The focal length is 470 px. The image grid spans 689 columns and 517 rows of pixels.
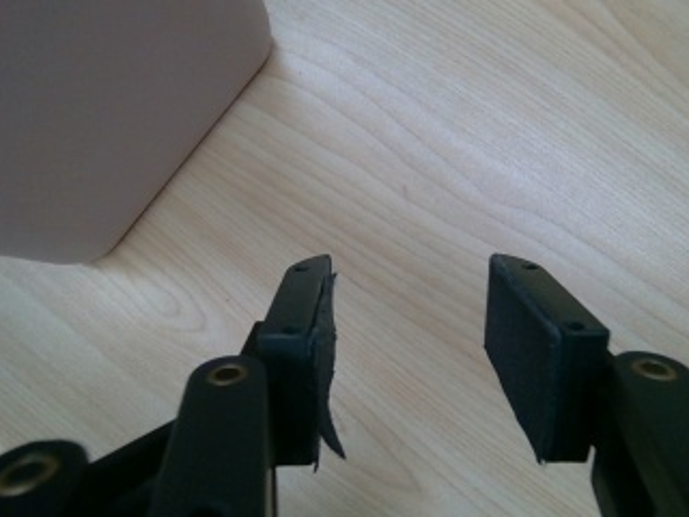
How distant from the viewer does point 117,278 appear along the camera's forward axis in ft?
0.720

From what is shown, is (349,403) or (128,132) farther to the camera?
(349,403)

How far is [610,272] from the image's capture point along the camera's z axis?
20.0 cm

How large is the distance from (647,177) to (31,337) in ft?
0.948

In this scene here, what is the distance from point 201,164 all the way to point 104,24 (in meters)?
0.089

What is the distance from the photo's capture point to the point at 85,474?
57 mm

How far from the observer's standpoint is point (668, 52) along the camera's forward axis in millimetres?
210

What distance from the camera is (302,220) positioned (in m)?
0.215

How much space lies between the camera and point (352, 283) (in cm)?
21.0

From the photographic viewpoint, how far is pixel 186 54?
0.174 meters

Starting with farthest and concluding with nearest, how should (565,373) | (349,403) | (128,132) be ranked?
(349,403) > (128,132) > (565,373)

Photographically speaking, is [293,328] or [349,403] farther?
[349,403]

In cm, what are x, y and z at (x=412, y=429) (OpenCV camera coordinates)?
(2.9, 7.4, 20.0)

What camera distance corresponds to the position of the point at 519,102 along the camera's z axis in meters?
0.213

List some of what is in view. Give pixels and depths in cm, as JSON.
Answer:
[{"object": "box", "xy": [57, 119], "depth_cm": 14.4}]

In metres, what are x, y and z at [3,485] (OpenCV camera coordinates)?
(-0.038, 0.025, 0.054)

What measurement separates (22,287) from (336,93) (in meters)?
0.171

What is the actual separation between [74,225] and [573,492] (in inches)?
9.01
